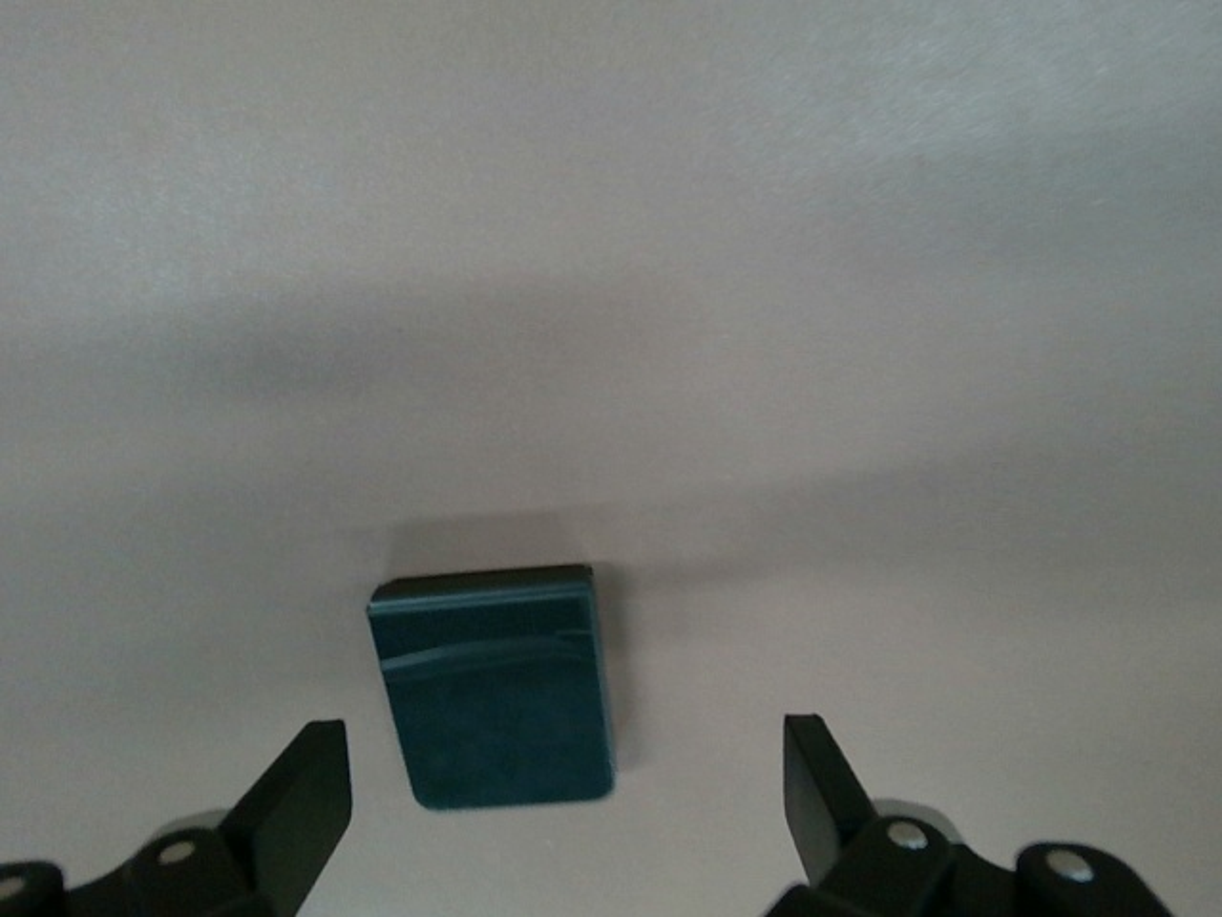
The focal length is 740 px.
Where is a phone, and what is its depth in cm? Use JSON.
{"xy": [495, 688], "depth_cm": 23.2}
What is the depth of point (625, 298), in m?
0.212
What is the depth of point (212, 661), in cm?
25.3
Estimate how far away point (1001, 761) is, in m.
0.260
